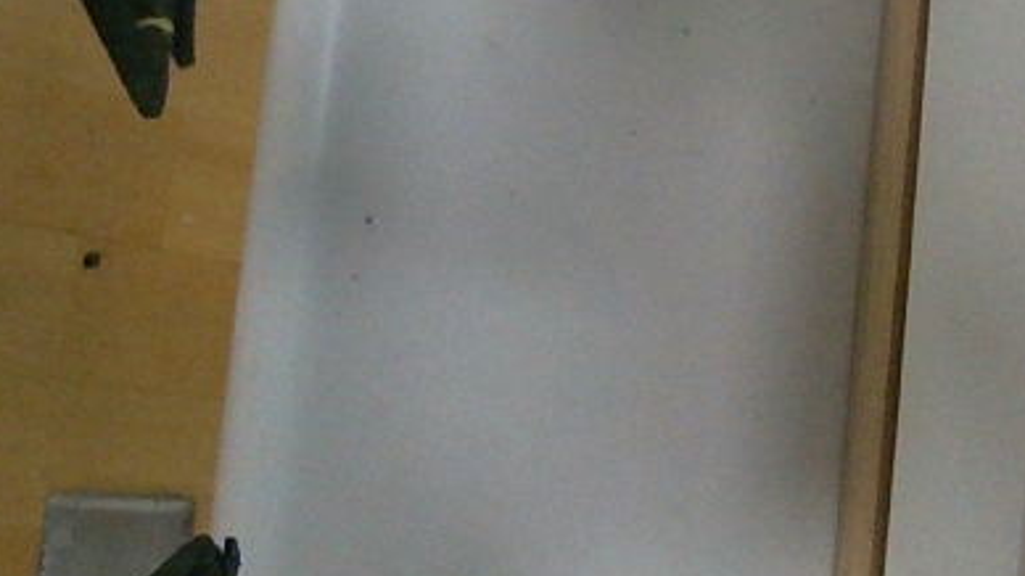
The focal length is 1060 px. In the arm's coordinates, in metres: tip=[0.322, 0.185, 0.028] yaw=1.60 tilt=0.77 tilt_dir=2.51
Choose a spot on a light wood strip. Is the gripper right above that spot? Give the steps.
Light wood strip: at (875, 318)
Going straight down, the gripper lands at: (229, 438)
Error right in the picture: about 0.183 m
Error up in the picture: about 0.031 m
Picture right, in the arm's axes = (cos(yaw), sin(yaw)) = (cos(1.60), sin(1.60)) = (-0.029, 1.000)
Picture up, in the arm's axes = (-sin(yaw), cos(yaw)) = (-1.000, -0.029)
Move = error right * picture right + error up * picture up = 0.183 * (-0.029, 1.000) + 0.031 * (-1.000, -0.029) = (-0.036, 0.182) m
Goal = tip + move = (0.322, 0.185) + (-0.036, 0.182) = (0.286, 0.367) m
Length of the move = sqrt((-0.036)^2 + 0.182^2) = 0.186 m
Lined up (within 0.02 m)? 0.186 >= 0.02, so no
